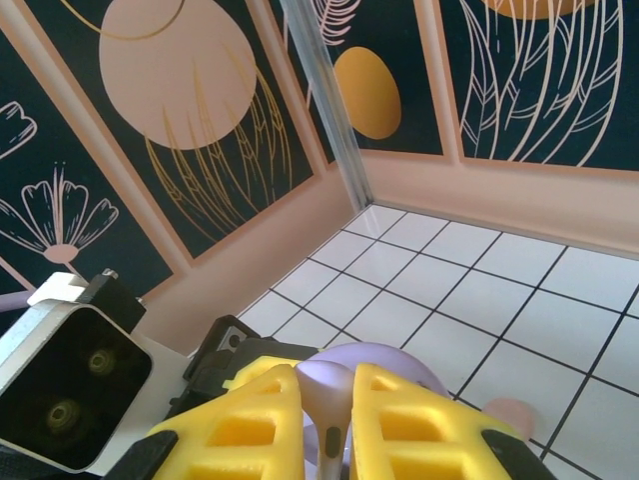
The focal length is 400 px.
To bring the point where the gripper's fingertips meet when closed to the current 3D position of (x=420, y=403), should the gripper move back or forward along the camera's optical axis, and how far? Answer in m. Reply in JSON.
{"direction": "back", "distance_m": 0.021}

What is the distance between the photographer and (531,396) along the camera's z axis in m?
0.426

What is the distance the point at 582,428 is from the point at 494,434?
42.6 cm

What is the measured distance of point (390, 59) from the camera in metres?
0.661

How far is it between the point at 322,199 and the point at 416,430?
0.817 m

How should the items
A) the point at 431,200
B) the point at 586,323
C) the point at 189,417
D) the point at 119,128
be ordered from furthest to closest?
the point at 431,200
the point at 119,128
the point at 586,323
the point at 189,417

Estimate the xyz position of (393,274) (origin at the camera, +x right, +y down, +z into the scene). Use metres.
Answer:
(0.126, 0.051, 0.666)

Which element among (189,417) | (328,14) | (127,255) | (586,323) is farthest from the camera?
(328,14)

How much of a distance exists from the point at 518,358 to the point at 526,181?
0.937 feet

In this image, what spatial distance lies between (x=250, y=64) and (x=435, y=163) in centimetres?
38.1

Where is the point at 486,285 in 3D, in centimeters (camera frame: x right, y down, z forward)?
(24.5, 6.0, 57.6)

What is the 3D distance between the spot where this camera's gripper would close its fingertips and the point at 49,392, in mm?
87

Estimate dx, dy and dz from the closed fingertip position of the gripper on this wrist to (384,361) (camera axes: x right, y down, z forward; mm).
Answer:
(16, -3, 14)

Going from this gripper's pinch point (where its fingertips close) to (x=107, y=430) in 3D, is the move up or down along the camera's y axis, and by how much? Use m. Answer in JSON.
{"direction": "down", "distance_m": 0.028}

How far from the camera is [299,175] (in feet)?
2.703

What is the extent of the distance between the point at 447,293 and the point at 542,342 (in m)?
0.148

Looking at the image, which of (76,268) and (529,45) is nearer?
(529,45)

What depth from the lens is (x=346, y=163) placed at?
877 millimetres

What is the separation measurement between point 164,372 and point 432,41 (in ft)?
1.970

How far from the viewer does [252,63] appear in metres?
0.705

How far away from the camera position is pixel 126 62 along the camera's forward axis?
0.585 meters

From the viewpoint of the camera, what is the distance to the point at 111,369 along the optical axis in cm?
13.3

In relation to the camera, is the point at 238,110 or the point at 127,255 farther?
the point at 238,110

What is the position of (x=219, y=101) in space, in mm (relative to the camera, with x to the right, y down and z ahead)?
(-174, -248, 684)

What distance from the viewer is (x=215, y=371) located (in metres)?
0.159

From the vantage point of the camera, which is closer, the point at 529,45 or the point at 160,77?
the point at 529,45

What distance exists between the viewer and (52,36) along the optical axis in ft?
1.716
